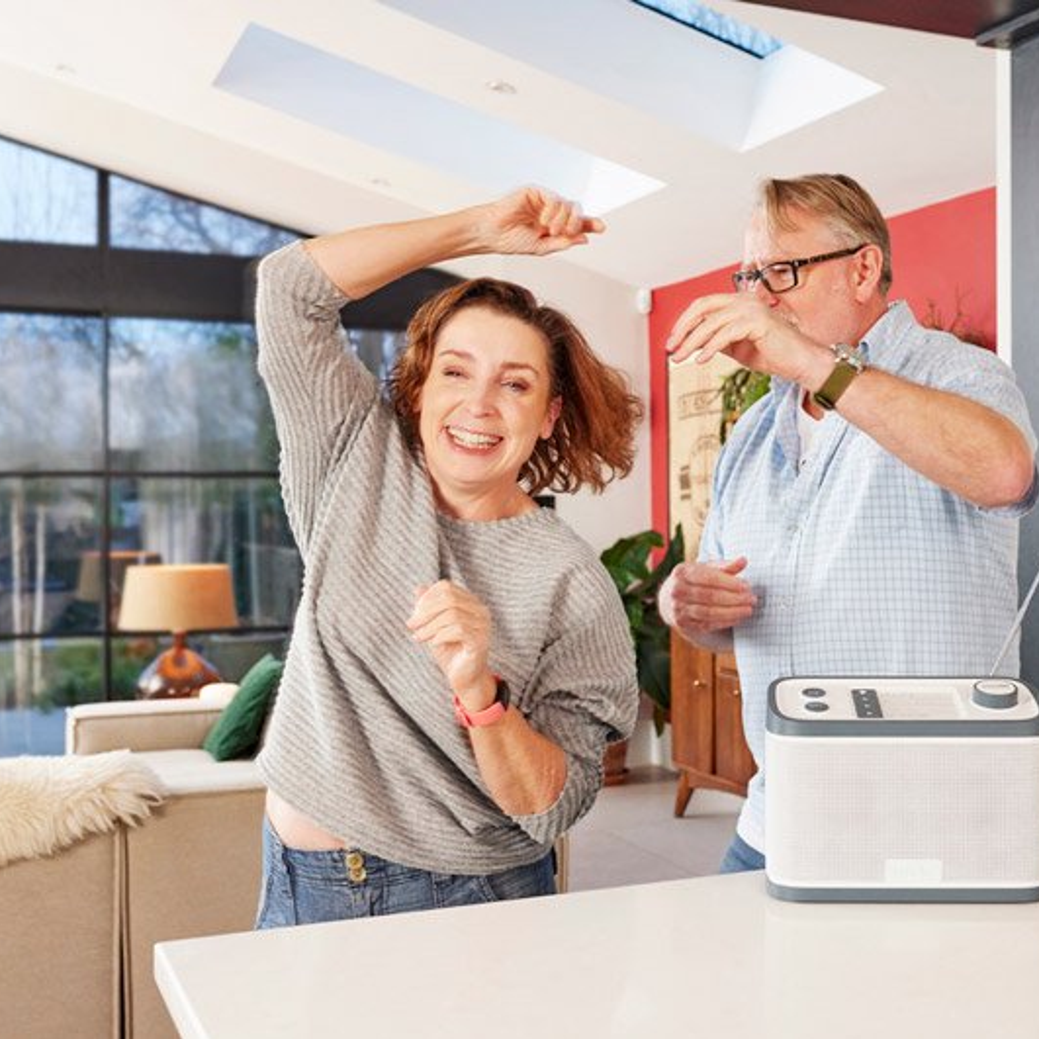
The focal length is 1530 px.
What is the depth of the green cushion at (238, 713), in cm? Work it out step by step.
Endpoints: (281, 656), (221, 761)
Real span: about 36.6 cm
Apparent span = sqrt((281 - 221)^2 + (761 - 656)^2) = 121 px
Depth = focal length * real span / apparent span = 1530 * 36.6 / 121 = 462.8 cm
